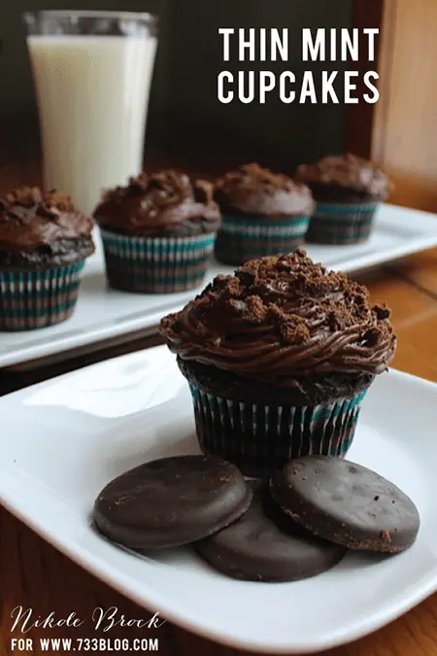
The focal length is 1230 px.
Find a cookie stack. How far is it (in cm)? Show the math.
Pixel: (257, 514)
Edge pixels: (94, 508), (418, 520)
Size in pixels = sqrt((418 - 94)^2 + (520 - 508)^2) = 324 px
True size: about 9.6 cm
Distance = focal length * true size / size in pixels = 1230 * 9.6 / 324 = 36.4 cm
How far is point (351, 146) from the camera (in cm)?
92.6
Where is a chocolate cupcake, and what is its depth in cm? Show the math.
Pixel: (279, 360)
Edge pixels: (197, 433), (360, 286)
Size in pixels = sqrt((360 - 197)^2 + (433 - 286)^2) = 219 px
True size: about 7.5 cm
Distance = focal length * true size / size in pixels = 1230 * 7.5 / 219 = 42.1 cm
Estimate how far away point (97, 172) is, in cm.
76.2
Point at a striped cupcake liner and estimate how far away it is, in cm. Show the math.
Pixel: (272, 430)
Edge pixels: (196, 430), (353, 430)
Size in pixels = 353 - 196 = 157 px
True size: about 5.5 cm
Distance = focal length * true size / size in pixels = 1230 * 5.5 / 157 = 43.1 cm
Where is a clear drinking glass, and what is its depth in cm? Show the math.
Pixel: (91, 96)
Edge pixels: (89, 211), (91, 13)
Size in pixels = sqrt((91 - 89)^2 + (211 - 13)^2) = 198 px
True size: about 11.9 cm
Distance = focal length * true size / size in pixels = 1230 * 11.9 / 198 = 73.9 cm
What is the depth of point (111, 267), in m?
0.610
